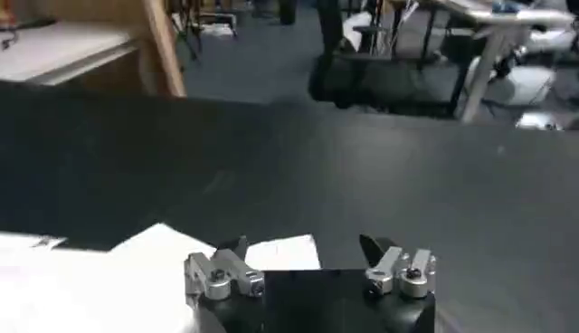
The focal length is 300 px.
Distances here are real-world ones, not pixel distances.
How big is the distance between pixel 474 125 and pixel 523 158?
9.4 centimetres

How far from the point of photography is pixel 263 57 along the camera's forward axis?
3501mm

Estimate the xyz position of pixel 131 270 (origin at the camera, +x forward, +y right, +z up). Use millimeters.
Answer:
(254, -139, -87)

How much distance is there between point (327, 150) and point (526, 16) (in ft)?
4.386

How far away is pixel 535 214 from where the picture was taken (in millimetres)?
309

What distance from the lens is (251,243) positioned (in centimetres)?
28.5

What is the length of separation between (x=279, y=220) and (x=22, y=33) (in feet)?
4.271

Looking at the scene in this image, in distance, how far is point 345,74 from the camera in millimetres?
1429

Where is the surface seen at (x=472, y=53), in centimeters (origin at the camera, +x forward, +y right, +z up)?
(209.0, 129.5, 83.2)

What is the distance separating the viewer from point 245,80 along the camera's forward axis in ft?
9.544

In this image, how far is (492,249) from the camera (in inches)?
10.86

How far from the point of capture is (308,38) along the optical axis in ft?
13.625

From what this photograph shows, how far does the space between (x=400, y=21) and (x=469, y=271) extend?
2.021 m

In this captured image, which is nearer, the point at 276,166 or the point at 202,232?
the point at 202,232

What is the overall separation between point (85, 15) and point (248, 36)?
323.3 cm

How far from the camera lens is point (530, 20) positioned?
1.185 metres

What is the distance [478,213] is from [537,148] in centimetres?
19.0

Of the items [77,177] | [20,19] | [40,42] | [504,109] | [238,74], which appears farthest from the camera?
[238,74]

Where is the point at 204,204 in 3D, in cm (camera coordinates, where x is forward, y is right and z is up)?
(32.9, -9.7, -3.8)

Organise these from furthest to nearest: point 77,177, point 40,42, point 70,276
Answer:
point 40,42
point 77,177
point 70,276

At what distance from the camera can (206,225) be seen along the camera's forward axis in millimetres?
304

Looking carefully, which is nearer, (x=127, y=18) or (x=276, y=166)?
(x=276, y=166)
